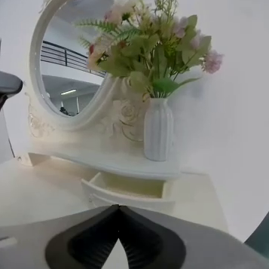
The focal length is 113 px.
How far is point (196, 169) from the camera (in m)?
0.294
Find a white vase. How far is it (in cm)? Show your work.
Location: (158, 129)
Edges: (143, 130), (173, 130)
Span in the image = 173 - 143 = 30 px
Physical span ~ 6.0 cm
Depth = focal length * physical span / span in the image = 113 * 6.0 / 30 = 22.6 cm
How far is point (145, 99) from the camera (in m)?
0.273
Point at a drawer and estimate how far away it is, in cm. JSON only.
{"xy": [130, 187], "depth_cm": 24.7}
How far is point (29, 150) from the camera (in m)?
0.416
